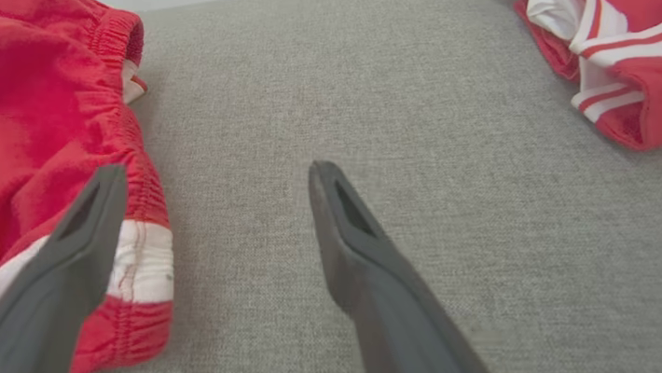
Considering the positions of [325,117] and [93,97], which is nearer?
[93,97]

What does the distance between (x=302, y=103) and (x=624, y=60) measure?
0.131 metres

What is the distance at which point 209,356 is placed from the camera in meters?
0.146

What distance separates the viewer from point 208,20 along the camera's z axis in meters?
0.338

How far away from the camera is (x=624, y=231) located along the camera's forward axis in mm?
177

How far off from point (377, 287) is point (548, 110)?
0.573 feet

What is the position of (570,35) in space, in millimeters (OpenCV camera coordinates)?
(115, -74, 246)

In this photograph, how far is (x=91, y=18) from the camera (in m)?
0.199

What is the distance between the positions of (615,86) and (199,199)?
0.565 feet

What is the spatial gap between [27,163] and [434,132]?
0.168 metres

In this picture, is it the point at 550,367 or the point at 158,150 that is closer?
the point at 550,367

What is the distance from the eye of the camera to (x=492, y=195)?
0.619 feet

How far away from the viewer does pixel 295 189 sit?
0.634 ft

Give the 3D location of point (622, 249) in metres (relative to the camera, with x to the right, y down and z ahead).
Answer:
(0.094, 0.020, 0.172)

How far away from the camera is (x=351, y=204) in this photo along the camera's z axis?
0.324ft

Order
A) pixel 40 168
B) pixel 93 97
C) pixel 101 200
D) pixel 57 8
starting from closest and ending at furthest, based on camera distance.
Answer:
pixel 101 200
pixel 40 168
pixel 93 97
pixel 57 8

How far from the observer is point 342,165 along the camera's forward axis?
20.3 cm
